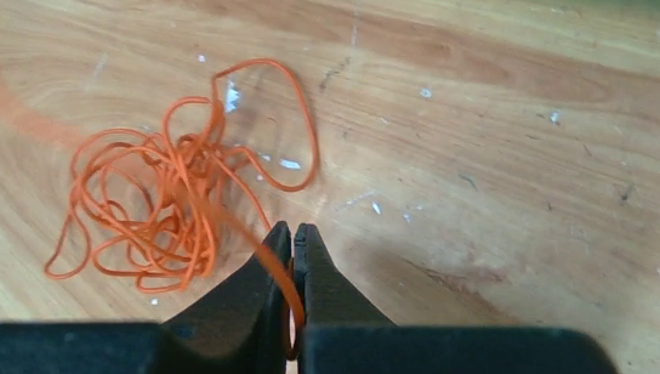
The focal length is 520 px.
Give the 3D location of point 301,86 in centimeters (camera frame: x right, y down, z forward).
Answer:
(-1.1, -3.7, 19.3)

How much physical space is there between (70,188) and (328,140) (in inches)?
5.49

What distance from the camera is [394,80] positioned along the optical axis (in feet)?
0.574

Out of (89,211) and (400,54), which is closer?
(400,54)

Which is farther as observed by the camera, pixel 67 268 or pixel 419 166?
pixel 67 268

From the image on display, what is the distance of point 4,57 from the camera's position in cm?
30.4

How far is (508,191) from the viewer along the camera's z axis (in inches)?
5.91

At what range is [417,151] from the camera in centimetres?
16.6

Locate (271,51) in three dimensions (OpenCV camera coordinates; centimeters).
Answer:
(-2.3, -5.4, 20.4)

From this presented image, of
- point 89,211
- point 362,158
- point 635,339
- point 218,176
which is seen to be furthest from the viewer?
point 89,211

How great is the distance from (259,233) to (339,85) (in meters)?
0.060

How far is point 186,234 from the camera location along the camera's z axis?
0.199 m

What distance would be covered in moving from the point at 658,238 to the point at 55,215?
0.244m

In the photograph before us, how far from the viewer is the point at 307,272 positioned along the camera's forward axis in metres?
0.105

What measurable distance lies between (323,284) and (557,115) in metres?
0.091

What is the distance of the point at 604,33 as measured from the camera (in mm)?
146

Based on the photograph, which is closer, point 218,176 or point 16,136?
point 218,176

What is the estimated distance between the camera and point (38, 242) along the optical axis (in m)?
0.250

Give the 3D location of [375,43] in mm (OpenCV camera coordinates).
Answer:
(16, -50, 182)

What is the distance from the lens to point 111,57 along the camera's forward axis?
0.253m

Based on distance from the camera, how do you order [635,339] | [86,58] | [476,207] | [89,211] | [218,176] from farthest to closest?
[86,58] → [89,211] → [218,176] → [476,207] → [635,339]

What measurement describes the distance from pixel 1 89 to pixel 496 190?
287mm
